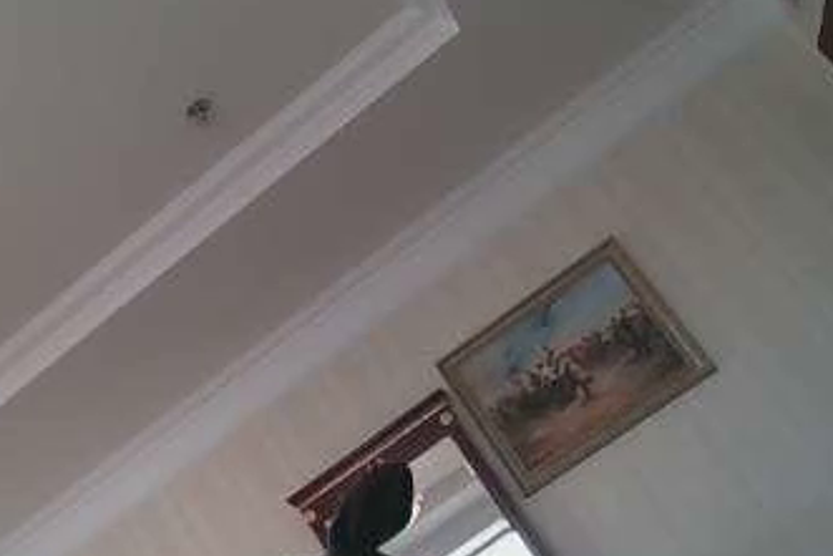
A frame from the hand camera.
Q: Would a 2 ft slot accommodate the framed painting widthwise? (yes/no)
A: no
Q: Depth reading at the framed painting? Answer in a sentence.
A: In this image, the depth of the framed painting is roughly 11.4 ft.
